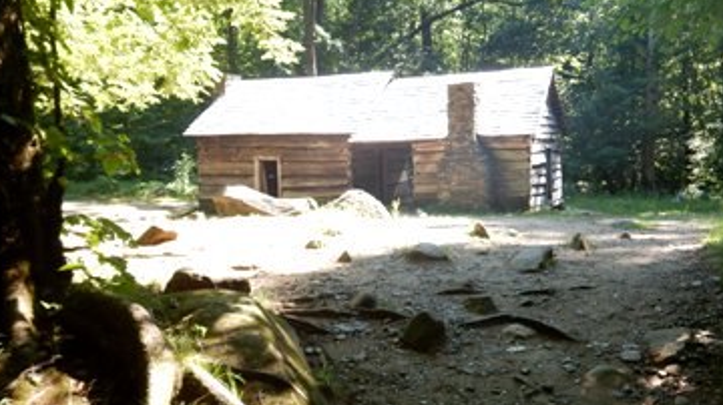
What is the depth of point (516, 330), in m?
6.277
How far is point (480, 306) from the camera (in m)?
6.934
